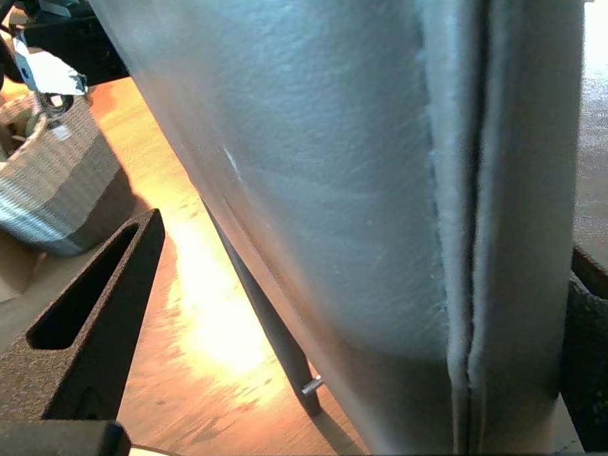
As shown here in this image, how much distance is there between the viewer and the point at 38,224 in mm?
1064

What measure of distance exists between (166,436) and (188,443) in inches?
1.99

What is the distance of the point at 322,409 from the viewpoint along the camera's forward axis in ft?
2.434

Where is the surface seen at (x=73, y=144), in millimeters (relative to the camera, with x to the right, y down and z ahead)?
(-591, -214, 1089)

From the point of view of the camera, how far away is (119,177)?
128.0 centimetres

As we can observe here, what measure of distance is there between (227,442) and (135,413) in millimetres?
214

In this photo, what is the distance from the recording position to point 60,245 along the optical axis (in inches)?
45.04

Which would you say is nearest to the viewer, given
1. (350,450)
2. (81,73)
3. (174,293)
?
(81,73)

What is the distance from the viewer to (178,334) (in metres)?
0.936

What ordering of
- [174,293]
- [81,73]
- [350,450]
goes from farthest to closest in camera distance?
[174,293], [350,450], [81,73]

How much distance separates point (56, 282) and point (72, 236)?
0.463 feet

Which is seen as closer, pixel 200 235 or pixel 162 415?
pixel 162 415

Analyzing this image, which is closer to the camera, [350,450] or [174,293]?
[350,450]

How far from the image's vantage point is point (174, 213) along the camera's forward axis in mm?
1259

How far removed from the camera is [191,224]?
3.951 ft

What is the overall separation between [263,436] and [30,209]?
30.66 inches

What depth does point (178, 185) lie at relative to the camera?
136.1cm

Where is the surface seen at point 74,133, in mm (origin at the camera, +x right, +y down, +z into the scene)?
(-591, -244, 1092)

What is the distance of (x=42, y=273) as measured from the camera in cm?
119.7

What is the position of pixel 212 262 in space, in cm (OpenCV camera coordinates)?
(-22.7, 8.8, 107.2)

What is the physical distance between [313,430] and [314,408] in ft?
0.118

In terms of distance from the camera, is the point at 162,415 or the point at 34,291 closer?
the point at 162,415

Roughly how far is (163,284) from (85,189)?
34.8 cm
